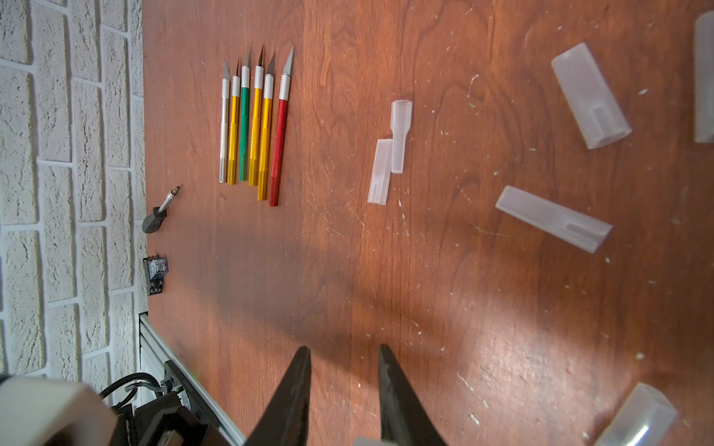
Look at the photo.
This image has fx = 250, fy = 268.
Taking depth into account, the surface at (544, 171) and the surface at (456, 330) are 90 mm apart.
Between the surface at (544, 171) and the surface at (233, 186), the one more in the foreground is the surface at (544, 171).
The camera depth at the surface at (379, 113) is 172 mm.
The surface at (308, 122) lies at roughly 215 mm from the camera.
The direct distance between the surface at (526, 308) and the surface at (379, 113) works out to 136 mm.
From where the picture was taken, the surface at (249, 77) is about 269 mm away.
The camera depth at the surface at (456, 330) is 144 mm.
